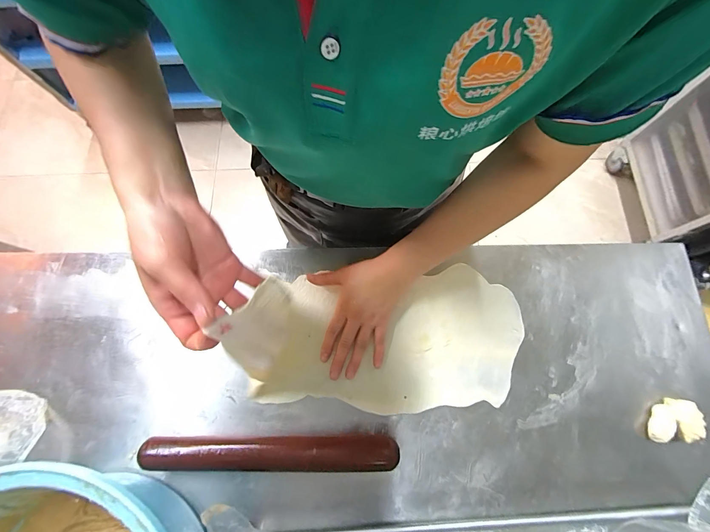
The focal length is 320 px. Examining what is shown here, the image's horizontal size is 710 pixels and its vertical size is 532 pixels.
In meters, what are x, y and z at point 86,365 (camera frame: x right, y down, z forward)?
(-0.401, 0.148, 0.472)

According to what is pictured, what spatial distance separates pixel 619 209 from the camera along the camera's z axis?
1378mm

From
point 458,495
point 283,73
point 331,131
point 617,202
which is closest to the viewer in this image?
point 283,73

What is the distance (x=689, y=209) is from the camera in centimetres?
109.1

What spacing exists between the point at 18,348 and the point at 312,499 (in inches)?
19.40

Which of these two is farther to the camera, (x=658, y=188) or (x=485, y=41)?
(x=658, y=188)

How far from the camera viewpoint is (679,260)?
0.47 meters

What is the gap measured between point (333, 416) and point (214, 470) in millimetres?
172

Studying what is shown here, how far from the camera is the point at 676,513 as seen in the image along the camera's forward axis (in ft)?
1.09

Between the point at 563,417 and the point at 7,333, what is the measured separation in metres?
0.82

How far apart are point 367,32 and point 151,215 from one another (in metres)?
0.20

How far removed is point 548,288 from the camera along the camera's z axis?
0.47 meters

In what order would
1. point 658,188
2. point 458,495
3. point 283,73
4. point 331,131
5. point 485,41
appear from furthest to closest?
point 658,188 → point 458,495 → point 331,131 → point 283,73 → point 485,41

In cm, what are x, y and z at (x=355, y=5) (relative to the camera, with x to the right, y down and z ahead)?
(0.0, -11.7, 14.2)

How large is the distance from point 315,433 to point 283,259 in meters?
0.26

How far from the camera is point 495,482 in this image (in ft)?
1.32

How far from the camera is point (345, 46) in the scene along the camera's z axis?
0.522ft

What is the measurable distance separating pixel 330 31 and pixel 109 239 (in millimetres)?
1821

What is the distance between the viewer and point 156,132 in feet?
0.90

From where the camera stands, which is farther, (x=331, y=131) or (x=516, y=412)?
(x=516, y=412)

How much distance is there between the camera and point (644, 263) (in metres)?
0.48

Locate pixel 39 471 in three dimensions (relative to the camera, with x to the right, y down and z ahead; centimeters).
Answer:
(-30.6, 20.0, 30.7)

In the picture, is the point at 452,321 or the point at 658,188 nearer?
the point at 452,321
